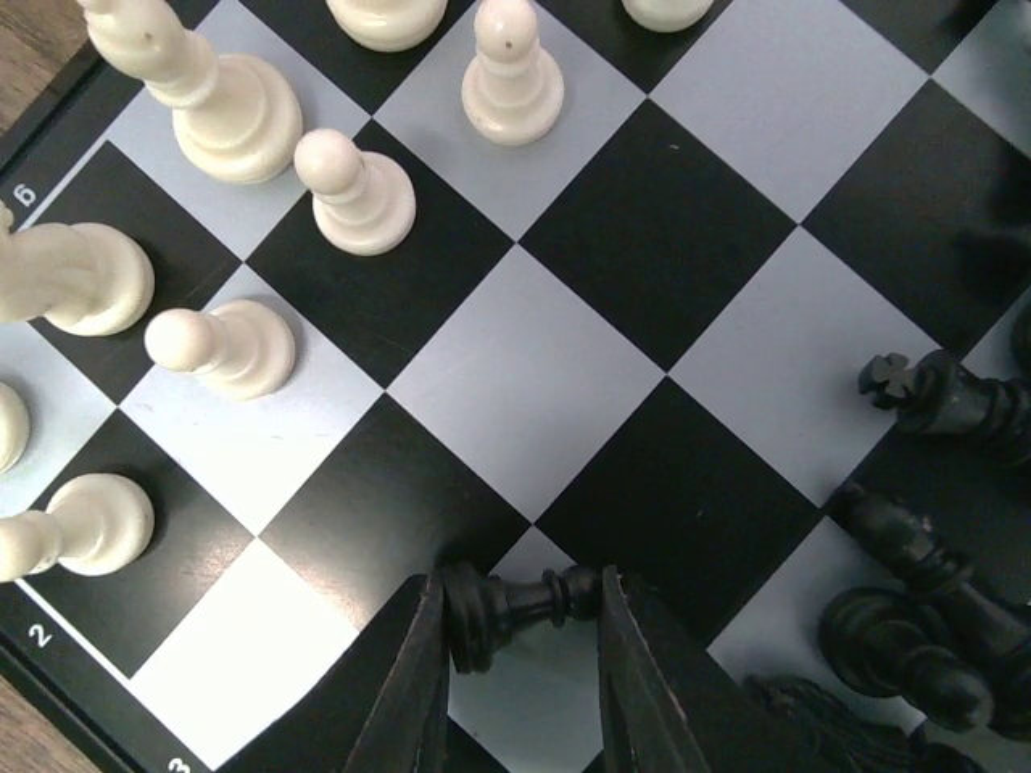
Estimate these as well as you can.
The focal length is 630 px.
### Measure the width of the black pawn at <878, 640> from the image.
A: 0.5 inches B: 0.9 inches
A

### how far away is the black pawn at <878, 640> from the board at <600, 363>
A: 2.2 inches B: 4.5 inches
A

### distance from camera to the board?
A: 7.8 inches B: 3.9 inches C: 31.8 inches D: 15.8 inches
B

